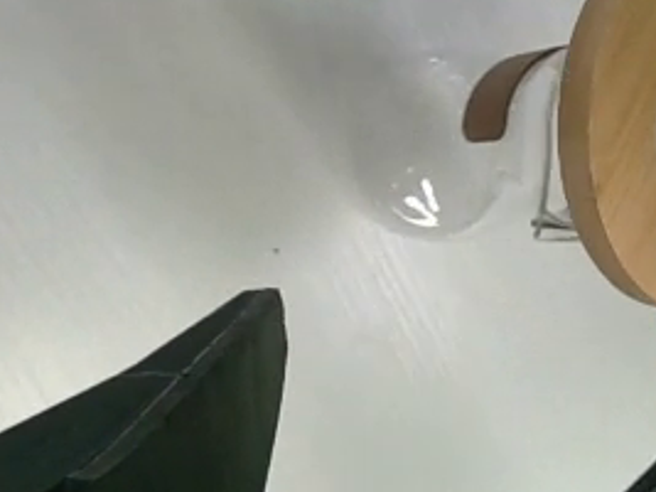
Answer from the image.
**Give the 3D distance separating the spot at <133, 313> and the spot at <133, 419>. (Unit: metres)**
0.304

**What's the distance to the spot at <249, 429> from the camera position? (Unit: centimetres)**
13.4

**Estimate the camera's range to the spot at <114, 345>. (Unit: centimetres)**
39.5

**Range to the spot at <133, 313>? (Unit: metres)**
0.398

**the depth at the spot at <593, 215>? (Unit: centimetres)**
25.6

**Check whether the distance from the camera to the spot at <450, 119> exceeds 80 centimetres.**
Nope.

